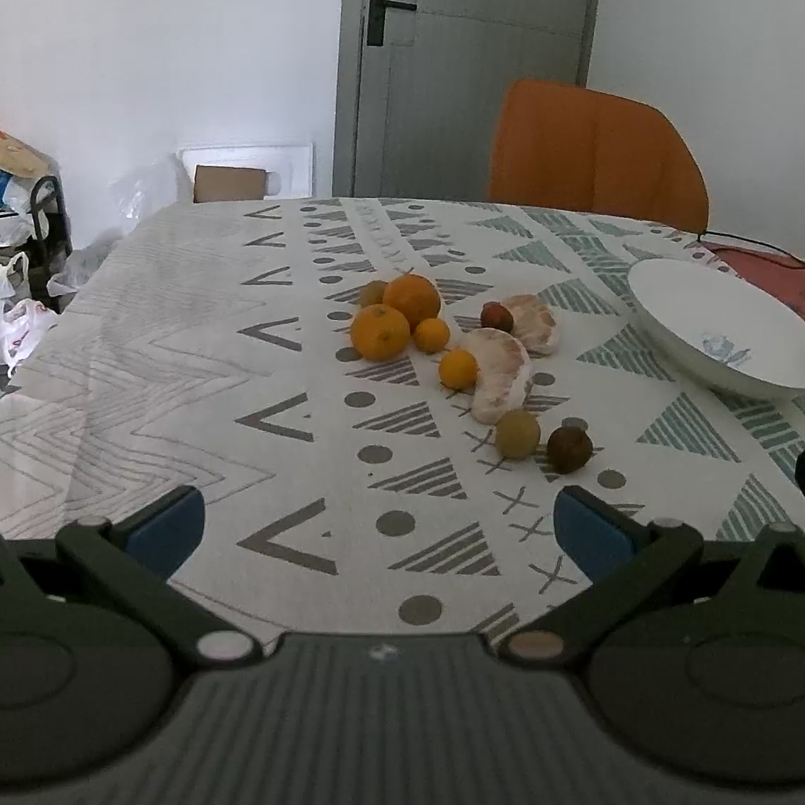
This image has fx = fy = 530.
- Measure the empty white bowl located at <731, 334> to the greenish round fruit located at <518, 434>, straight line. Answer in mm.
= 291
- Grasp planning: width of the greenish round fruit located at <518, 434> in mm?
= 26
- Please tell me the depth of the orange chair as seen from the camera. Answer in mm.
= 882
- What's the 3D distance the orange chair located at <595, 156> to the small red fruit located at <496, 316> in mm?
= 692
